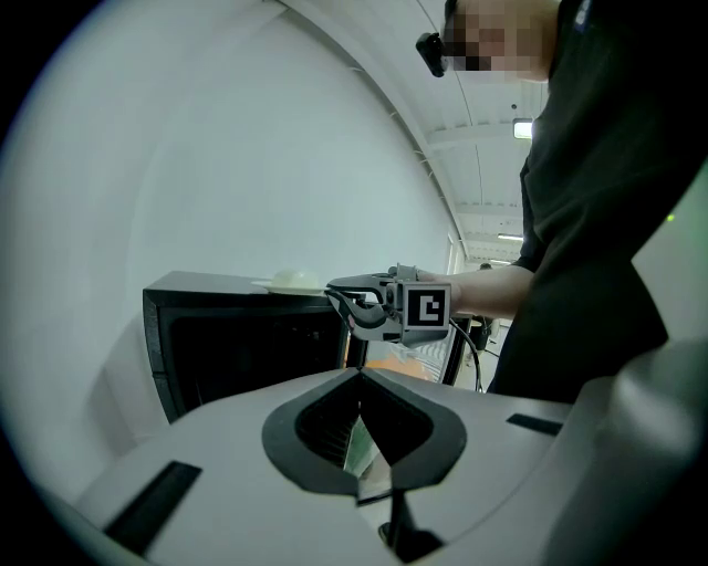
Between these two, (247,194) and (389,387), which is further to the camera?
(247,194)

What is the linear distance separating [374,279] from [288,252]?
0.686 metres

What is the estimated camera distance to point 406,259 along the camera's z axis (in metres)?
1.784

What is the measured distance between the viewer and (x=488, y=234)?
3.341 metres

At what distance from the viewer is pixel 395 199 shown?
145.5cm

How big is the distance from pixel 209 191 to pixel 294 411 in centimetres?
81.1

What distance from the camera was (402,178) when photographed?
4.881ft

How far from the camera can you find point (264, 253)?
726 millimetres

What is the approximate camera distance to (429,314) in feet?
0.555

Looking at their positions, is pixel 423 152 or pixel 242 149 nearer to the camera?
pixel 242 149

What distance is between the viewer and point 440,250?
2.720 m

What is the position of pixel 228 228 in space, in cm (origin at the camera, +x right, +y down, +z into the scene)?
(-53.0, -22.9, 58.0)

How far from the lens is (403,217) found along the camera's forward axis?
63.32 inches

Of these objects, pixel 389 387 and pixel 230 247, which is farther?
pixel 230 247

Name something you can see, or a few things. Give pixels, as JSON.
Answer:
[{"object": "fridge", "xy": [242, 343]}, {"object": "plate", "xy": [294, 291]}]

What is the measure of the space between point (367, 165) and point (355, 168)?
152mm

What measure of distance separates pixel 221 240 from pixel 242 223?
0.115 metres

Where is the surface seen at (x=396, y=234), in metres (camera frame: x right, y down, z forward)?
(0.397, -0.468, 1.557)
